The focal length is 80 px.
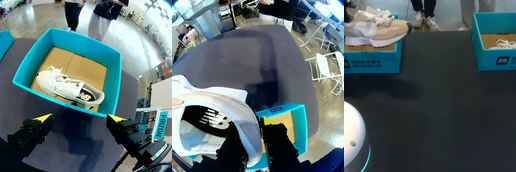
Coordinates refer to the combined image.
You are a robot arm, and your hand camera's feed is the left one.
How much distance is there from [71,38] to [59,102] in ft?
0.980

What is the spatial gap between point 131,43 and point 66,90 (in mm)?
3081

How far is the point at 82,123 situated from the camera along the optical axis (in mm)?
328

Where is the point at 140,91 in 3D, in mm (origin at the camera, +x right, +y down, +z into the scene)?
(1451, 124, 1611)

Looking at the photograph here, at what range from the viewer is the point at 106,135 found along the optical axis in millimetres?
340

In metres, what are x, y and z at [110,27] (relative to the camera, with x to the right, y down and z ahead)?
(0.982, -2.207, 2.078)

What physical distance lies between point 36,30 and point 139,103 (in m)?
2.957

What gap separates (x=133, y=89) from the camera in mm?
476

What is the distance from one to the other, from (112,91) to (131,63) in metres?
1.957

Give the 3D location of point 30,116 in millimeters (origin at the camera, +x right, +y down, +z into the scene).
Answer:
(-261, 142, 267)

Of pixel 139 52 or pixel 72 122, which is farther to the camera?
pixel 139 52

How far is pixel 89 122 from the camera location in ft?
1.105

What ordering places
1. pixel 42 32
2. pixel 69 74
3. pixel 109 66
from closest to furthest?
1. pixel 69 74
2. pixel 109 66
3. pixel 42 32

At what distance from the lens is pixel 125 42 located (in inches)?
78.32

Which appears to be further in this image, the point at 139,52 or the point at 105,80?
the point at 139,52

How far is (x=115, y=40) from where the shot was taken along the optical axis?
71.95 inches

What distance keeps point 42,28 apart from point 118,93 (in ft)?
7.383

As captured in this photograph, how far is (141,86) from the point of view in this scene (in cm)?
167.0

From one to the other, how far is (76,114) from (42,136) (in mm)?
279

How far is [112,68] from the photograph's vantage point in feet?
1.191

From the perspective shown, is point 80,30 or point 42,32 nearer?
point 42,32

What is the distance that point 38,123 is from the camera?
6.2 centimetres

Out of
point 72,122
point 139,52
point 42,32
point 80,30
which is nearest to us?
point 72,122
